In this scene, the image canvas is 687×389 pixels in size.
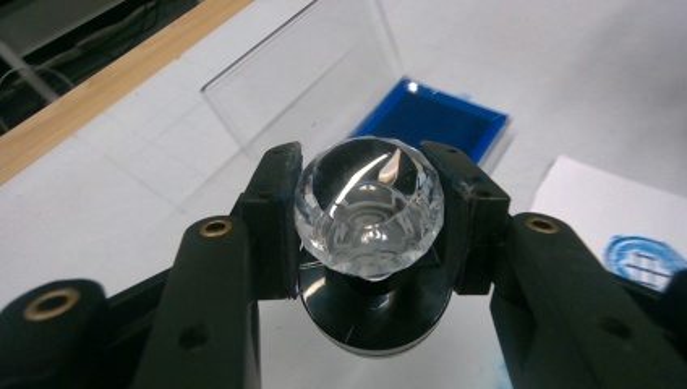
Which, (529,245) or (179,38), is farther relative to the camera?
(179,38)

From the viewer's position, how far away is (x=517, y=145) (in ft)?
0.801

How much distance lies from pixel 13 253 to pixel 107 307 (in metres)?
0.258

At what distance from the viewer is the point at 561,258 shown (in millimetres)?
68

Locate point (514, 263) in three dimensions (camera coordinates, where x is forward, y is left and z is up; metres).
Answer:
(0.075, -0.036, -0.015)

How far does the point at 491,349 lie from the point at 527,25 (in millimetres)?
287

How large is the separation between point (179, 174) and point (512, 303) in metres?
0.251

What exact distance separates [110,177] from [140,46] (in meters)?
0.218

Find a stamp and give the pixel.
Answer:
(370, 213)

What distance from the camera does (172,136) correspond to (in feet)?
0.946

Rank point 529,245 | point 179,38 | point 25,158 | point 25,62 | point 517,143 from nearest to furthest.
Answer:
1. point 529,245
2. point 517,143
3. point 25,158
4. point 179,38
5. point 25,62

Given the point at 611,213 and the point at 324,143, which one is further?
the point at 324,143

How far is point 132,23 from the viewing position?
5.750ft

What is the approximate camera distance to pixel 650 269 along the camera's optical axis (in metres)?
0.189

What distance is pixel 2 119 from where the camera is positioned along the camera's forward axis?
127.8 cm

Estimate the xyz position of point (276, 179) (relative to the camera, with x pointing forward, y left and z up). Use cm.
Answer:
(8.8, 1.7, 0.4)

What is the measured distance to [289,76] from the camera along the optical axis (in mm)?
214

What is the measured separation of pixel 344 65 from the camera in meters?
0.315
